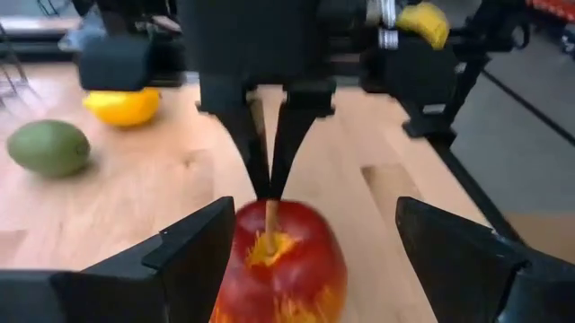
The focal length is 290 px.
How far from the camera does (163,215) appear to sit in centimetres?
23.7

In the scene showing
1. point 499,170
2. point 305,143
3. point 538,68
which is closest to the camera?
point 305,143

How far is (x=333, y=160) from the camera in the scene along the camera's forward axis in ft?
0.957

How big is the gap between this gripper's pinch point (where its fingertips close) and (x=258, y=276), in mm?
42

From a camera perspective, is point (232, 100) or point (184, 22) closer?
point (184, 22)

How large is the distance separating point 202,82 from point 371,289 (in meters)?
0.172

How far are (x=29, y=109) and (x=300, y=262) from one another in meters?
0.379

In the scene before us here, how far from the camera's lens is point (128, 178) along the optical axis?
0.263 meters

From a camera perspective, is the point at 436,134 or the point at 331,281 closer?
the point at 331,281

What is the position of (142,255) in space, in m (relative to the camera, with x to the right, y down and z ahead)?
(-0.033, 0.020, 0.065)

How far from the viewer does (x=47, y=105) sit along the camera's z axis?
1.105ft

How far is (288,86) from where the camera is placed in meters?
0.156

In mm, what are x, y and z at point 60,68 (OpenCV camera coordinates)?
(-316, -133, 397)

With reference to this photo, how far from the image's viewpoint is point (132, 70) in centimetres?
14.3

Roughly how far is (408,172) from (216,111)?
20.7 centimetres

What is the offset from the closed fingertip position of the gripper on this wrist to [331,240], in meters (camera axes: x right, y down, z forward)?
(0.011, 0.019, 0.036)

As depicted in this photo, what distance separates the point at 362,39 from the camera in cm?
14.8

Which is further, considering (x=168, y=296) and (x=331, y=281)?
(x=331, y=281)

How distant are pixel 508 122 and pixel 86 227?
2091 mm

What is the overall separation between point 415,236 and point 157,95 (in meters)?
0.304

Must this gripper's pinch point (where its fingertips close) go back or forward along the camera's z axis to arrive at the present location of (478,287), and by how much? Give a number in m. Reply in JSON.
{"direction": "back", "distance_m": 0.043}

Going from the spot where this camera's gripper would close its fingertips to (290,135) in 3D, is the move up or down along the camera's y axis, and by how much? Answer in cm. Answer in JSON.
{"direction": "up", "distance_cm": 3.5}

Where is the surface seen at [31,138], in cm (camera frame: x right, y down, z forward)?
(-21.5, -2.2, 23.9)

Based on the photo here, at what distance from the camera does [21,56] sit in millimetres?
396

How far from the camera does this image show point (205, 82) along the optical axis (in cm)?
14.9

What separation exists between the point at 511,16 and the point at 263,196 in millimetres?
515

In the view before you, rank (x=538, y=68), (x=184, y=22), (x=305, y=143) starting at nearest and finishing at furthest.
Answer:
1. (x=184, y=22)
2. (x=305, y=143)
3. (x=538, y=68)
